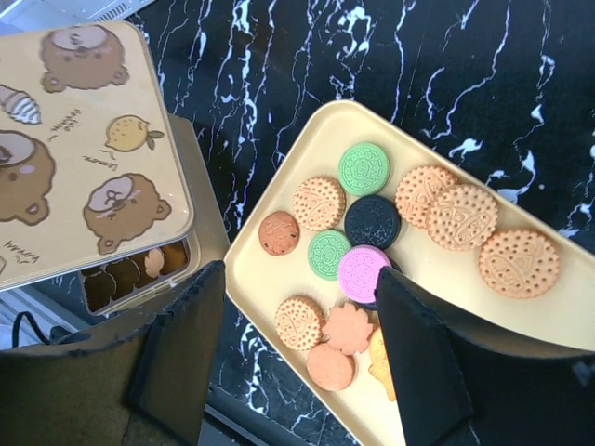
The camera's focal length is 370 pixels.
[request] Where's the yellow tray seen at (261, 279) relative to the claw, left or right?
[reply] left
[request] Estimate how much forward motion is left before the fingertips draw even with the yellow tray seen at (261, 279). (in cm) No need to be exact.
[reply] about 11 cm
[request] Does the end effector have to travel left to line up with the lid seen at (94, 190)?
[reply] yes
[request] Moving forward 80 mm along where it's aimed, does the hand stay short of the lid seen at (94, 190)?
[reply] yes
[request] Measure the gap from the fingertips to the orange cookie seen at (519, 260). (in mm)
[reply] about 173 mm
